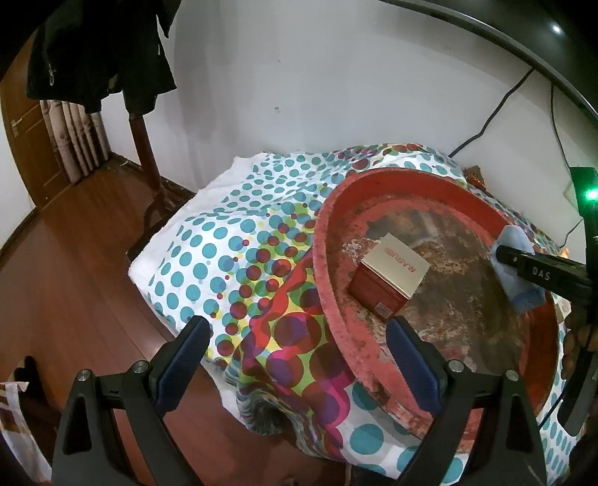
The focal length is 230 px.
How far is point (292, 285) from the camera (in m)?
0.191
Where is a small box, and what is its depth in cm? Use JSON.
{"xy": [389, 277], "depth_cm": 14.7}
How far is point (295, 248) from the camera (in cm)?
36.6
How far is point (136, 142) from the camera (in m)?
0.604
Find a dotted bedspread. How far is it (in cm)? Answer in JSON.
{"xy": [224, 239], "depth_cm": 34.5}
